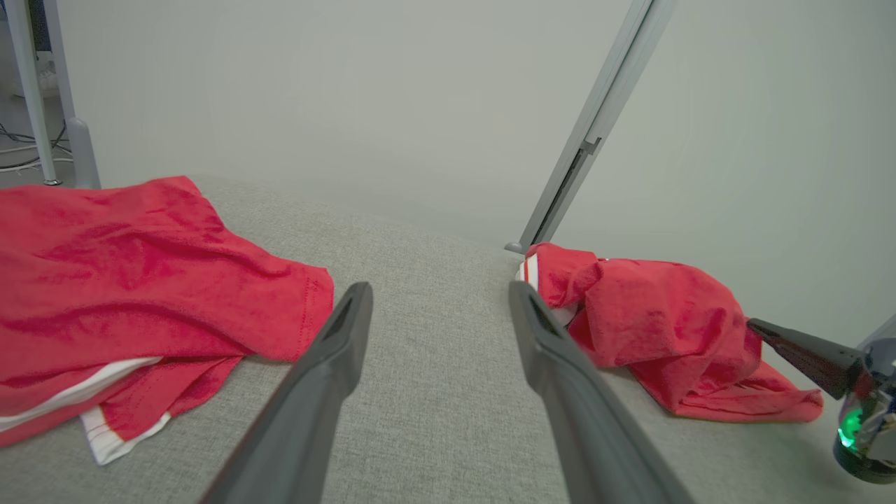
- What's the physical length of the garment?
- Roughly 29.5 cm.
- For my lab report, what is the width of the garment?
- Roughly 10.4 cm.
